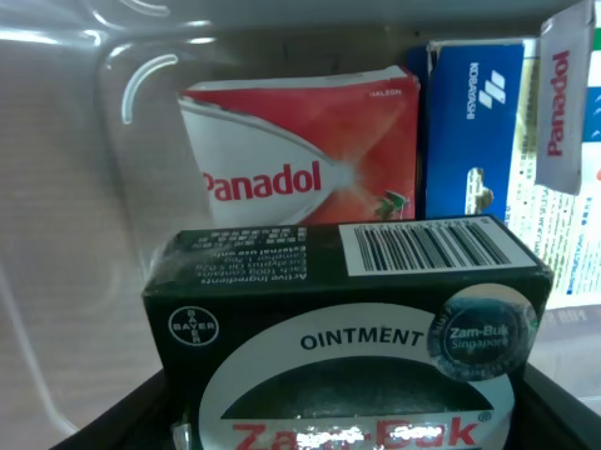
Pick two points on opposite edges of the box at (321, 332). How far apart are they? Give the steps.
Real span ≈ 5.8 cm
Edge pixels: (153, 332), (535, 332)
Span in the image = 535 - 153 = 382 px
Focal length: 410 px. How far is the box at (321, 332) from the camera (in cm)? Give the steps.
Depth = focal length × real span / span in the image = 410 × 5.8 / 382 = 6.2 cm
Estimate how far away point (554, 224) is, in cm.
14.4
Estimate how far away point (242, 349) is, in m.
0.062
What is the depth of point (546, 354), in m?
0.192
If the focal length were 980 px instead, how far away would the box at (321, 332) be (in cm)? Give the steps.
Depth = focal length × real span / span in the image = 980 × 5.8 / 382 = 14.9 cm
